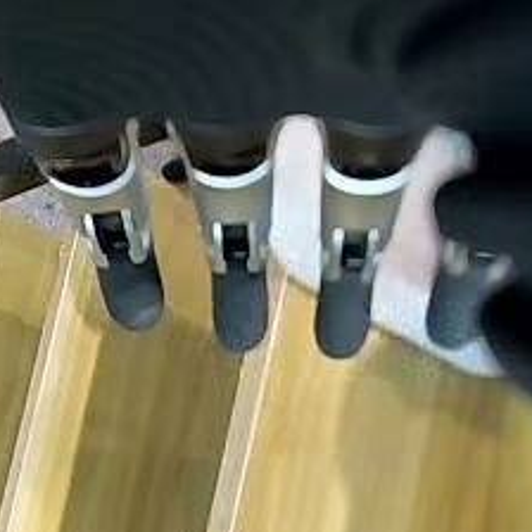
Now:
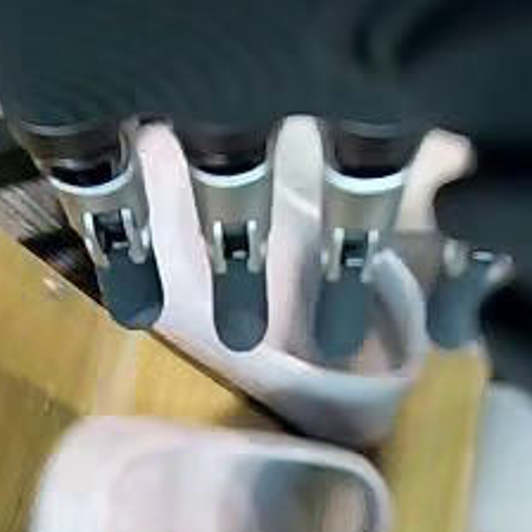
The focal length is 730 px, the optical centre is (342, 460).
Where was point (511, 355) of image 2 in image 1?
on the gripper
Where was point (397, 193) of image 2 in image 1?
on the gripper
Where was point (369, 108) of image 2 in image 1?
on the gripper
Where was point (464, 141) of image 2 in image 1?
on the gripper
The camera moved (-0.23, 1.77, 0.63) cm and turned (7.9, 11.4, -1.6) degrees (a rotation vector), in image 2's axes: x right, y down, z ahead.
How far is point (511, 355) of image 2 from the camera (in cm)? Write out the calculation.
In image 1: it moves with the camera, so can't triangulate
Depth ≈ 7.8 cm
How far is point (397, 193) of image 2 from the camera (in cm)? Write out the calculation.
In image 1: it moves with the camera, so can't triangulate
Depth ≈ 12.1 cm
